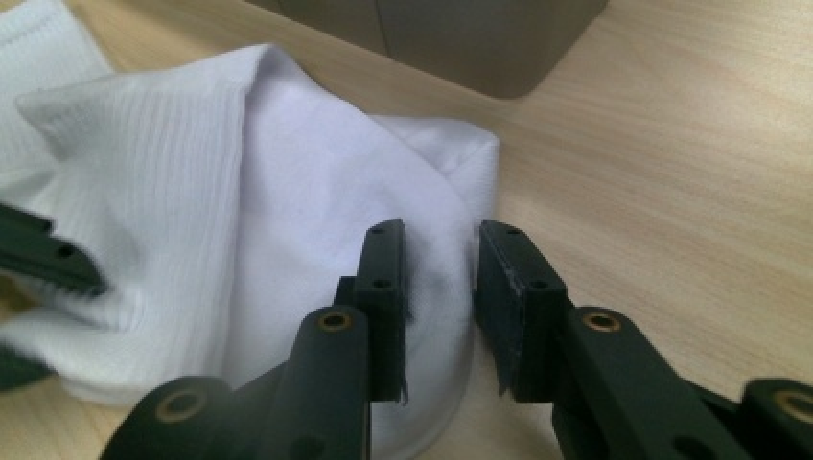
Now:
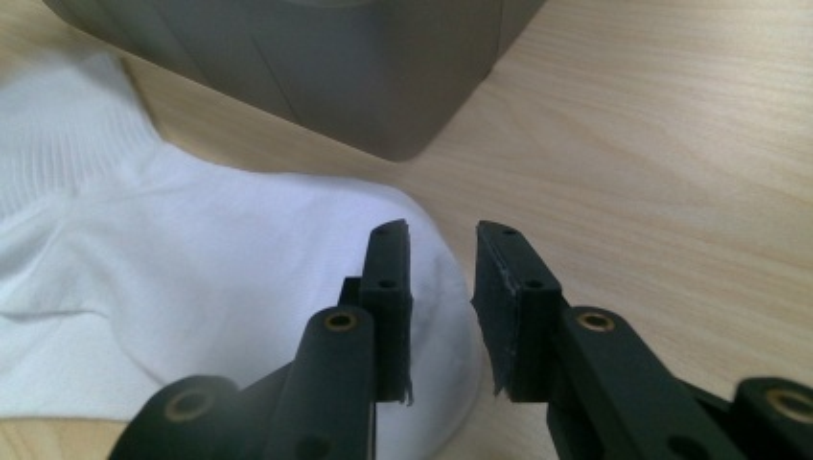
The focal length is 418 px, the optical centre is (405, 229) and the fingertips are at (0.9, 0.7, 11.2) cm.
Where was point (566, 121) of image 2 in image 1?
[703, 63]
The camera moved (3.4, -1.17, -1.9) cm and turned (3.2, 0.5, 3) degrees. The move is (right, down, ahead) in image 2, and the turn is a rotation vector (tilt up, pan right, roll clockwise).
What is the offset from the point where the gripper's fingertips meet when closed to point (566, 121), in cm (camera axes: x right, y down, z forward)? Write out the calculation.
In image 1: (703, 63)
Lens distortion: small
Corrected for the turn = (703, 63) rotated by (-3.2, -0.5, -3) degrees = (683, 76)
Parallax in x = 683 - 566 = 117 px
Pixels from centre = 683 - 405 = 278 px
Depth = (focal length * move right - pixels from centre * move ahead) / parallax = (418 * 3.4 - 278 * (-1.9)) / 117 = (1421.2 - (-528.2)) / 117 = 1949.4 / 117 = 16.7 cm
Right of the camera = (x - centre x) * depth / focal length = (566 - 405) * 16.7 / 418 = 6.4 cm
Down from the camera = (y - centre y) * depth / focal length = (121 - 229) * 16.7 / 418 = -4.3 cm
Offset = (right, down, depth) - fingertips = (6.4, -4.3, 16.7) - (0.9, 0.7, 11.2) = (5.5, -5.0, 5.5) cm
Between the fingers? no
